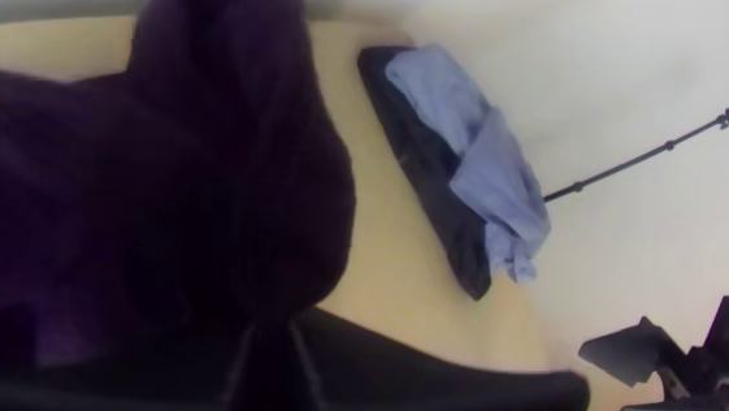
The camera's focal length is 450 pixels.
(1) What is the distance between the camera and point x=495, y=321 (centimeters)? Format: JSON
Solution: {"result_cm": 55.4}
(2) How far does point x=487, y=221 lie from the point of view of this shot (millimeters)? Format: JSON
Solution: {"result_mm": 475}
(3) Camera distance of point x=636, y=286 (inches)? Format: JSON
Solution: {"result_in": 57.7}
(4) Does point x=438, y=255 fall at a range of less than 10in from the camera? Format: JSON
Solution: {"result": false}
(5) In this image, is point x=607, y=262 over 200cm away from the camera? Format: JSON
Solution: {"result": false}
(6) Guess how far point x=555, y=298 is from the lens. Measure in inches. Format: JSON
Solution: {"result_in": 65.0}
